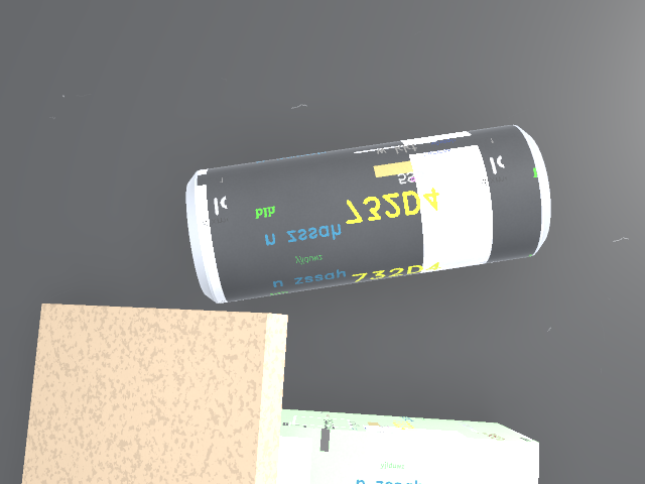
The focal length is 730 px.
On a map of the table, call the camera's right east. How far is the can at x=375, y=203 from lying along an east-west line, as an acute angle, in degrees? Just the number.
9
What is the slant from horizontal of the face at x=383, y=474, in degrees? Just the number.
0
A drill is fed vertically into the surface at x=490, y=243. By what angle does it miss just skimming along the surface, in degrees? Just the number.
39
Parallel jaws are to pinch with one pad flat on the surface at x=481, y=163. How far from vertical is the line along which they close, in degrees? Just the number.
19
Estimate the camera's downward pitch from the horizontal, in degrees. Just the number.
83
